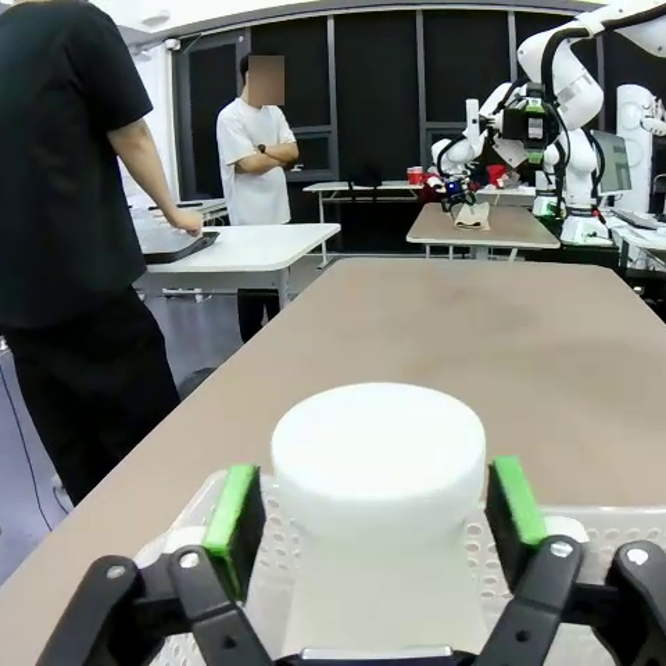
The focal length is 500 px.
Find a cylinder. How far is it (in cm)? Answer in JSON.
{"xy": [376, 461], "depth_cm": 11.6}
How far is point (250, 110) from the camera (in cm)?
226.9
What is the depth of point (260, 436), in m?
0.426
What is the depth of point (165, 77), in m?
4.280
